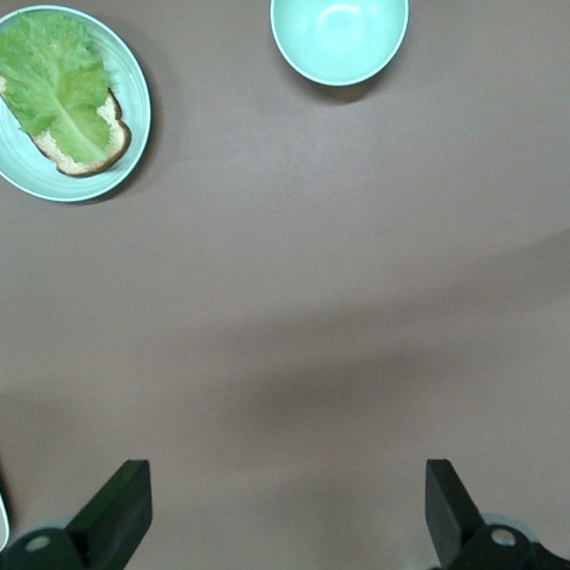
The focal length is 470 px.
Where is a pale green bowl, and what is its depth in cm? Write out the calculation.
Location: (337, 42)
Edges: (277, 42), (401, 42)
Apparent span = 401 − 277 = 124 px
Physical span ≈ 12.4 cm
Distance = focal length × physical span ÷ apparent span = 470 × 12.4 ÷ 124 = 47.0 cm
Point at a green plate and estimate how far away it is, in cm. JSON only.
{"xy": [6, 147], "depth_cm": 51.5}
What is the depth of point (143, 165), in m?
0.53
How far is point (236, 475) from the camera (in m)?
0.60
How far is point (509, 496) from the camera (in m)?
0.60
